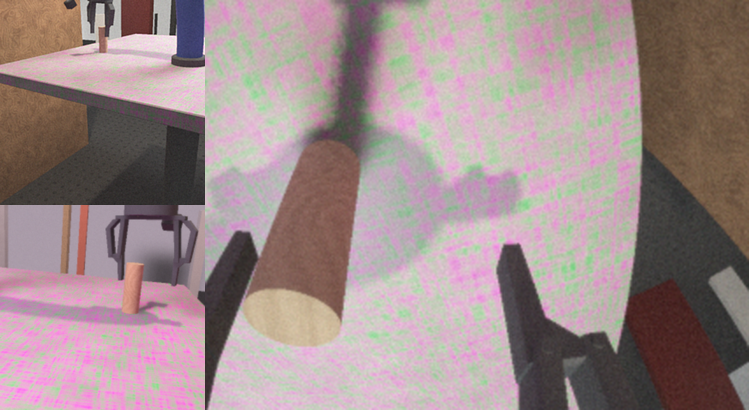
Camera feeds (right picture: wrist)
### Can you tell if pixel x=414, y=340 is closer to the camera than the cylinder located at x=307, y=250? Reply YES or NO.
NO.

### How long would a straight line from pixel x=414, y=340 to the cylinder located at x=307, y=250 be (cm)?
17.3cm.

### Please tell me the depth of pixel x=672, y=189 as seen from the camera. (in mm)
1296mm.

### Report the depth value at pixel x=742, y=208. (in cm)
55.3cm.

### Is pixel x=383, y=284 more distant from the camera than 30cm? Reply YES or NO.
NO.

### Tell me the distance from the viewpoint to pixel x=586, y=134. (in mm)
170mm.

